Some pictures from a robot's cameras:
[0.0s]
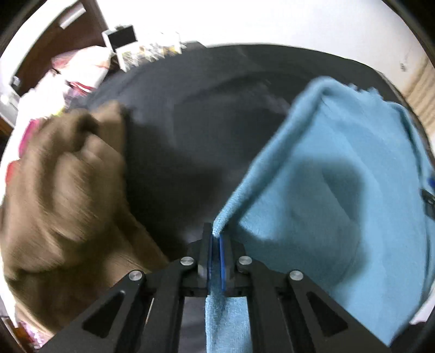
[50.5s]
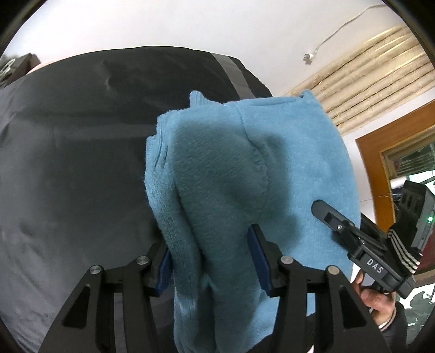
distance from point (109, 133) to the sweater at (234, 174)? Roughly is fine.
12 centimetres.

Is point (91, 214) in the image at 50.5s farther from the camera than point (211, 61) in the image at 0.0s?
No.

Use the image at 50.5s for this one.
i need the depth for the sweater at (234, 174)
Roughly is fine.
12 centimetres.

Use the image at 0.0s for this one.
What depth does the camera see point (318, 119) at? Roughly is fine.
15 centimetres.

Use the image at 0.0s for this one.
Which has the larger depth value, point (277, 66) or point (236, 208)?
Point (277, 66).

